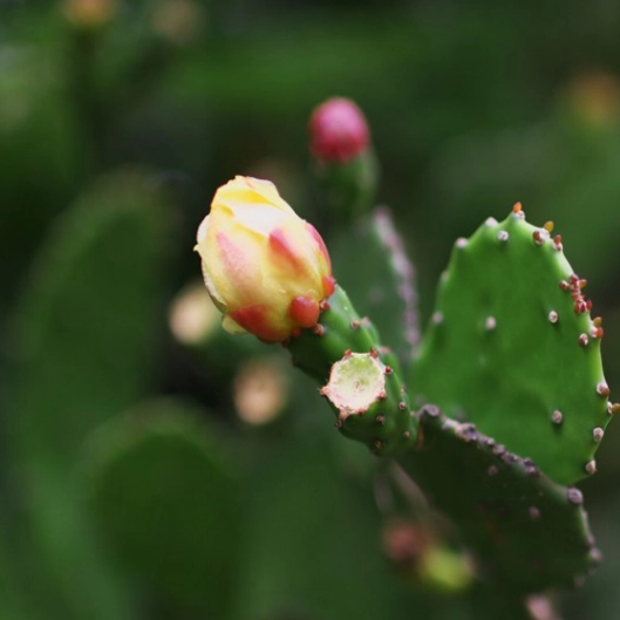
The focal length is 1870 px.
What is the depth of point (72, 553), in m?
0.838
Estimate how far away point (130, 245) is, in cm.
80.8
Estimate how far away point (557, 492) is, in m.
0.552
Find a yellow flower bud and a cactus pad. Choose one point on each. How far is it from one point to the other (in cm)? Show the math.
Yellow flower bud: at (263, 261), depth ≈ 51.7 cm
Cactus pad: at (518, 347), depth ≈ 56.7 cm
Offset in the image plane ≈ 7.5 cm
Depth offset = 56.7 - 51.7 = 5.0 cm
Total distance = √(offset in the image plane² + depth offset²) = √(7.5² + 5.0²) = 9.0 cm
